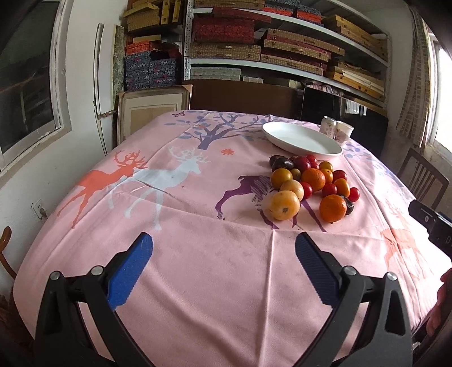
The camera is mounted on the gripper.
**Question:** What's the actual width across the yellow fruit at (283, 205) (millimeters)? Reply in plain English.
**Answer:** To grasp the yellow fruit at (283, 205), the gripper must open about 45 mm.

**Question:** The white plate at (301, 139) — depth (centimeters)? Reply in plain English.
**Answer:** The distance between the lens and the white plate at (301, 139) is 52.6 cm.

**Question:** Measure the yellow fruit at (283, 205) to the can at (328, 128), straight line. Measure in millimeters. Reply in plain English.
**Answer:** A string stretched from the yellow fruit at (283, 205) to the can at (328, 128) would measure 498 mm.

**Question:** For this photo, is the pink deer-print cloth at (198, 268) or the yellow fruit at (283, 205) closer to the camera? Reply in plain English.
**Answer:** Of the pink deer-print cloth at (198, 268) and the yellow fruit at (283, 205), the lower depth value goes to the pink deer-print cloth.

